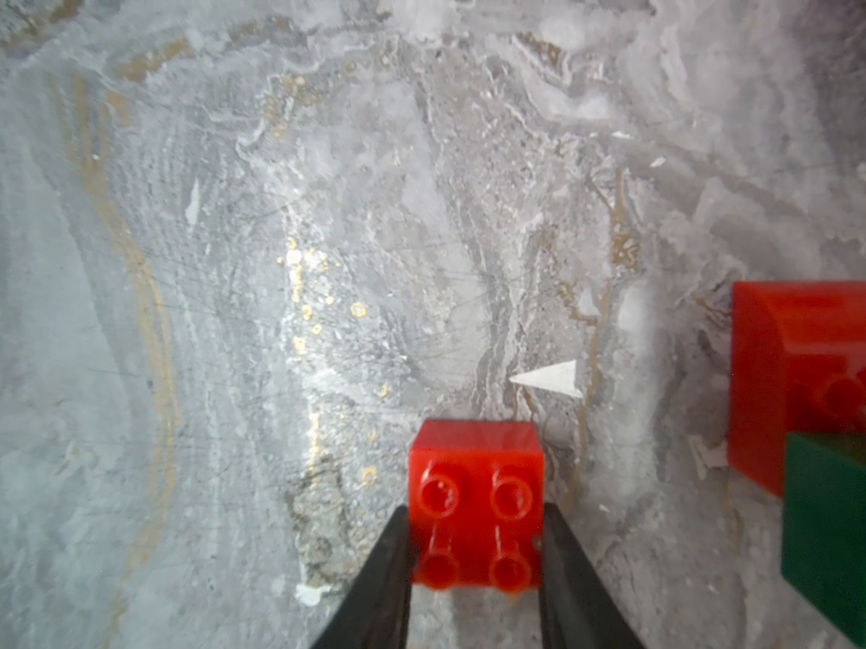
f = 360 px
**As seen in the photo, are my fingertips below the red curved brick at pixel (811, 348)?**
Yes.

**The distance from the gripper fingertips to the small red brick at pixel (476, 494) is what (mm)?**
Estimated at 17 millimeters.

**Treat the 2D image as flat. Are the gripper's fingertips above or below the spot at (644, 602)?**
The gripper's fingertips appear above the spot at (644, 602) in the 2D image.

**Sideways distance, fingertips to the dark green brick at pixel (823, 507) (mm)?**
Just about 70 millimeters right.

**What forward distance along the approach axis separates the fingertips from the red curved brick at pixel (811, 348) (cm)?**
Estimated 0.7 centimeters.

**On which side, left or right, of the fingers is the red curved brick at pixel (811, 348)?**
I'm going with right.

